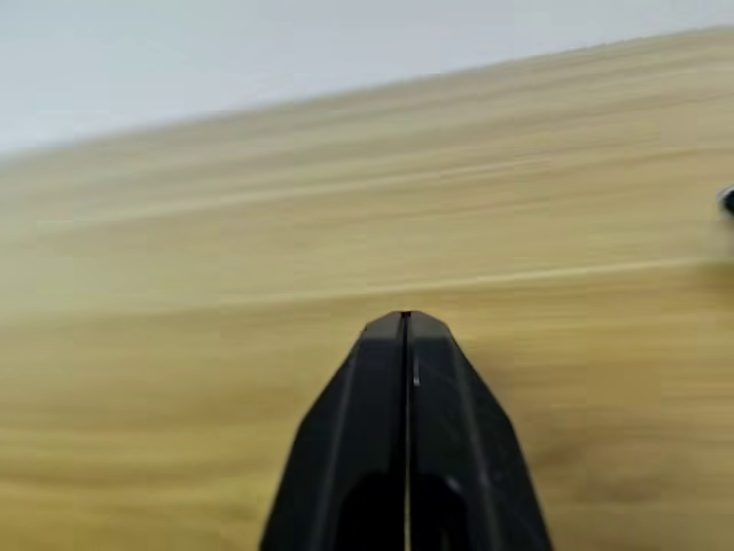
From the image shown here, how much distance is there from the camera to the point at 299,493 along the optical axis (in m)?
0.056
